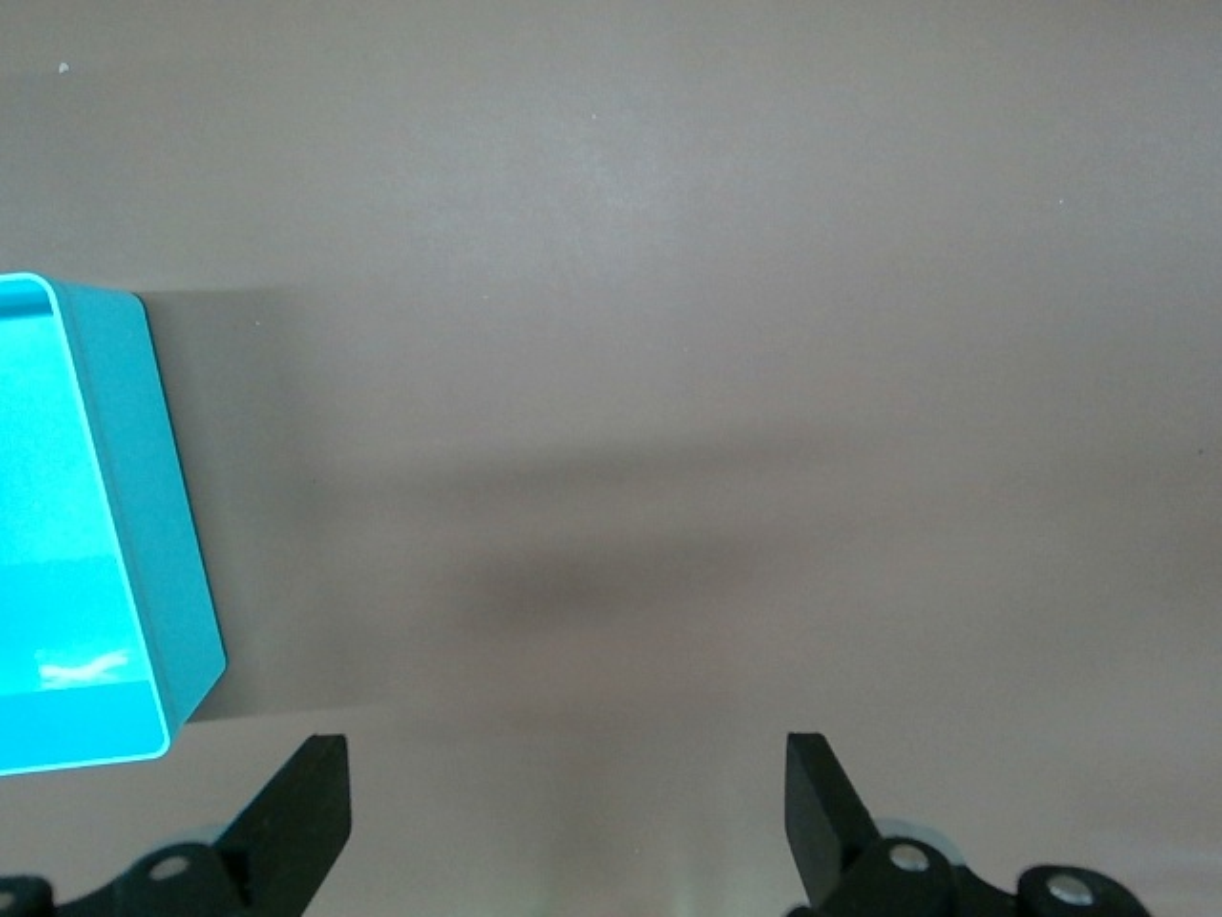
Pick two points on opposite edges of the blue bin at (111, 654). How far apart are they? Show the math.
Real size ≈ 32.0 cm
Edges: (112, 291), (112, 761)
Size in pixels = 761 - 291 = 470 px
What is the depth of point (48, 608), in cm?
57.5
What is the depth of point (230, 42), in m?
0.494
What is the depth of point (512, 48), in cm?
49.9
